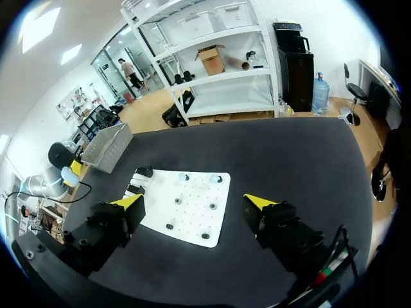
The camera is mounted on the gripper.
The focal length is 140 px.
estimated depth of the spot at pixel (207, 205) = 25.7 cm.
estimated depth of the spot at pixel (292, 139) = 27.7 cm.
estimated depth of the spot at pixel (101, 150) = 68.3 cm.
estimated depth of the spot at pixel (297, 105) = 116.2 cm.
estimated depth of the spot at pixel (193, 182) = 30.6 cm.
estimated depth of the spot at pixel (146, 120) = 250.6 cm.
